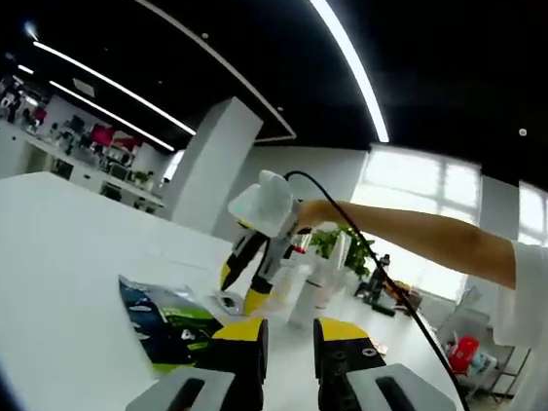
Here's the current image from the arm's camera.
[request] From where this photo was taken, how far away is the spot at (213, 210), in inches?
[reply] 110.3in
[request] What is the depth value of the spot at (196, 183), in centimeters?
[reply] 254.7cm
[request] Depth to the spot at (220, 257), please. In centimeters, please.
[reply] 63.3cm
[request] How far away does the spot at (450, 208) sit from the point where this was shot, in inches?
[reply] 68.1in
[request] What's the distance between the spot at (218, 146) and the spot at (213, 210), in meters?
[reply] 0.896m
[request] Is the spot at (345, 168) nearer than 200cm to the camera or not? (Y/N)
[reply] N
